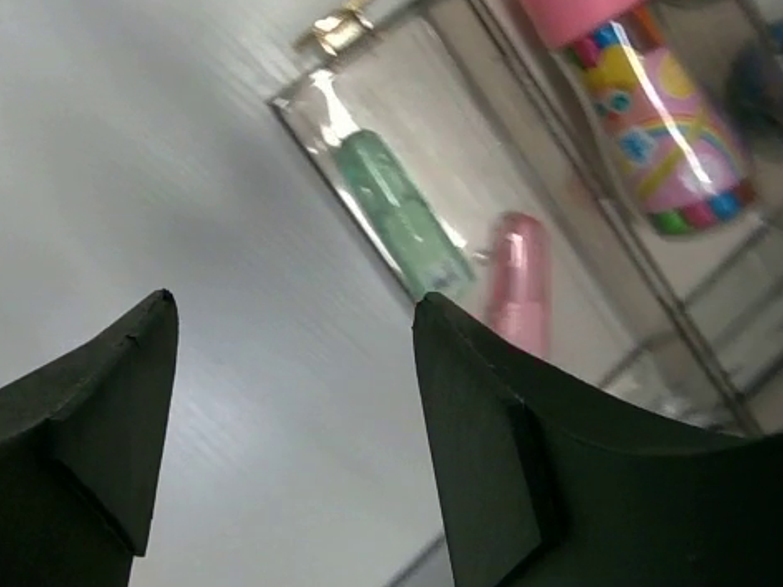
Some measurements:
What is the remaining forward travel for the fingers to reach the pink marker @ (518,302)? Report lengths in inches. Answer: Around 3.4 inches.
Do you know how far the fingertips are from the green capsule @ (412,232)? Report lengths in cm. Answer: Around 15.4 centimeters.
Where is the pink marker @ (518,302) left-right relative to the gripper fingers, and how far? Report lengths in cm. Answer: Right 10.2 centimeters.
